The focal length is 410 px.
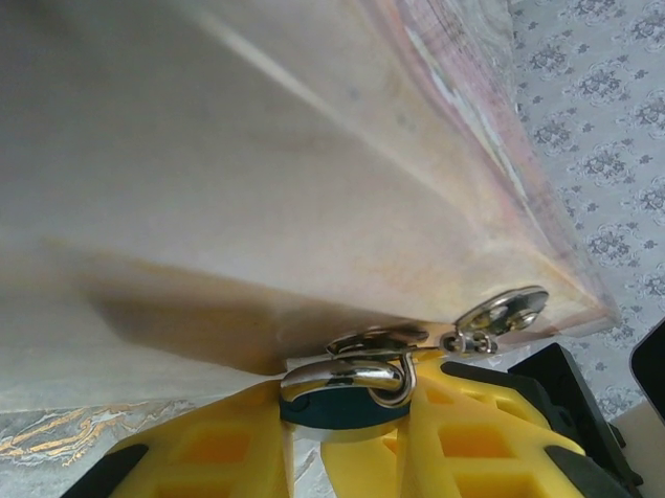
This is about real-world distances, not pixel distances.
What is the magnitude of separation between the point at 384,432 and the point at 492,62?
50.3 centimetres

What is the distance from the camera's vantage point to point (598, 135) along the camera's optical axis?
0.581 m

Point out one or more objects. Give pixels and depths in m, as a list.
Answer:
- silver shackle (349,372): 0.077 m

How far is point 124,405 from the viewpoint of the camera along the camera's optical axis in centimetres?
15.2

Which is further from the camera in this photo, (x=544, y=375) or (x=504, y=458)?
(x=544, y=375)

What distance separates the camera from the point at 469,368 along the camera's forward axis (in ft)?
0.423

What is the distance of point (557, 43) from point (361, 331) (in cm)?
70.4

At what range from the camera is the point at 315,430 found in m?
0.081

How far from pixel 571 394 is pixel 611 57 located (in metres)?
0.620

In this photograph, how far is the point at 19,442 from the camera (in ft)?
0.418

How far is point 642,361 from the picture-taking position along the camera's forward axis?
0.409 feet

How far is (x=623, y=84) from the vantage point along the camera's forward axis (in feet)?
1.837

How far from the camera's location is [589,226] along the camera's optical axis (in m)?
0.591

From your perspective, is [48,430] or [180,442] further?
[48,430]

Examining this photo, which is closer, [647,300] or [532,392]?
[532,392]

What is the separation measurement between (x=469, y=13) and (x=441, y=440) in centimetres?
48.8

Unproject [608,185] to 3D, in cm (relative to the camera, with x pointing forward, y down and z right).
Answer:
(57.5, -9.0, 39.4)

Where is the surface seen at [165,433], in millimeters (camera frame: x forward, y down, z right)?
(67, 30, -27)
